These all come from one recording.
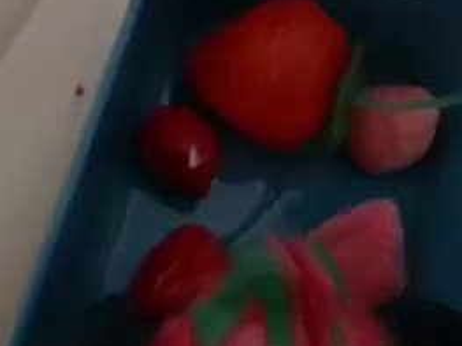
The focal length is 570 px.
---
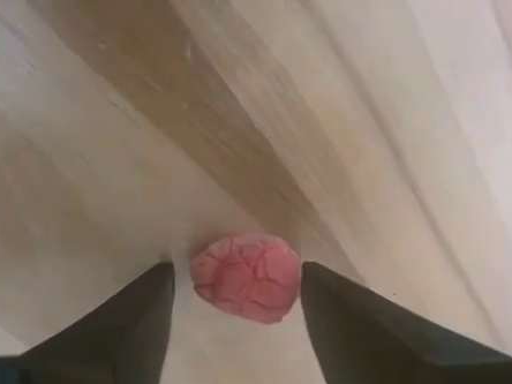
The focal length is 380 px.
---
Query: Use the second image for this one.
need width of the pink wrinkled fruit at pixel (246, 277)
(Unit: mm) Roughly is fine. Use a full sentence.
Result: The pink wrinkled fruit at pixel (246, 277) measures 28 millimetres across.
